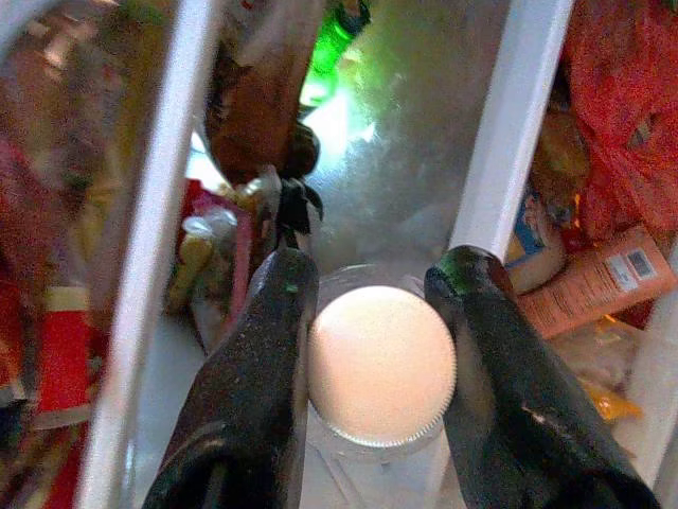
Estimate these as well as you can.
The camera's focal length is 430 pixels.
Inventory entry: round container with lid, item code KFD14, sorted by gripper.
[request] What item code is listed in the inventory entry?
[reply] The item code listed is KFD14.
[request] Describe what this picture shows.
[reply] Two black gripper fingers hold a round, pale-lidded container above white-edged compartments filled with assorted packages and bags.
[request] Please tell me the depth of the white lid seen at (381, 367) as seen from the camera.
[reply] Approximately 7.6cm
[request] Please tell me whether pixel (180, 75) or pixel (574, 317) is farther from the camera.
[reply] Pixel (574, 317)
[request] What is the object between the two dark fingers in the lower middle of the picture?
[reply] A clear container with a cream-white lid
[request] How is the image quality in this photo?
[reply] The photo is grainy and somewhat blurry, especially on the left side.
